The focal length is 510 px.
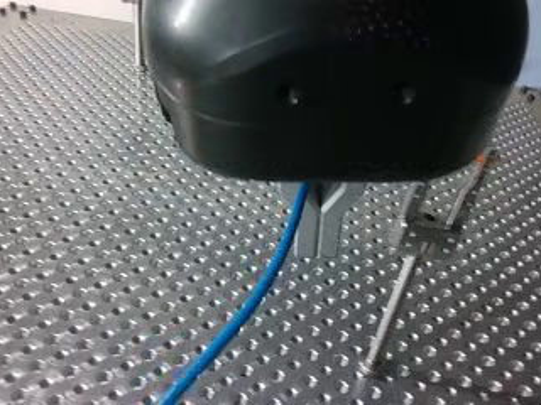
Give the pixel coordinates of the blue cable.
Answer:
[254, 296]

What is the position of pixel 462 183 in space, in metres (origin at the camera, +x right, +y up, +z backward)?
(0.198, 0.020, -0.527)

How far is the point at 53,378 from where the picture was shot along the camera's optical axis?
29.6cm

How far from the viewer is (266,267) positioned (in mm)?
393

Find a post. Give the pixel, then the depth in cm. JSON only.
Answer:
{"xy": [394, 304], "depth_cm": 29.0}

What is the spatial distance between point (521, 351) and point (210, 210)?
0.26 meters

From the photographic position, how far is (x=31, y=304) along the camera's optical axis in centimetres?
33.8

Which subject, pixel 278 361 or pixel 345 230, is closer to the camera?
pixel 278 361

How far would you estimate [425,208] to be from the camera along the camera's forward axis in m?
0.48

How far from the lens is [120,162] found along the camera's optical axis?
0.48m

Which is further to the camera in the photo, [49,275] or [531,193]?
[531,193]

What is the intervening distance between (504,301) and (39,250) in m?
0.35

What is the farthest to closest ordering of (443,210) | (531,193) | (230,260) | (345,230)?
(531,193) > (443,210) > (345,230) > (230,260)

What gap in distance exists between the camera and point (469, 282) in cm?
40.7

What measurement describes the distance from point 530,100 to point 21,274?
0.69 meters

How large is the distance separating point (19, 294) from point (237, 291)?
0.475 feet

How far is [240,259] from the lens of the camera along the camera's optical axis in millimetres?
400

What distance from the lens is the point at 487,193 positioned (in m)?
0.52

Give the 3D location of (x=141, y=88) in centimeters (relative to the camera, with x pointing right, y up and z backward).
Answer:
(-15.3, 13.5, -61.7)
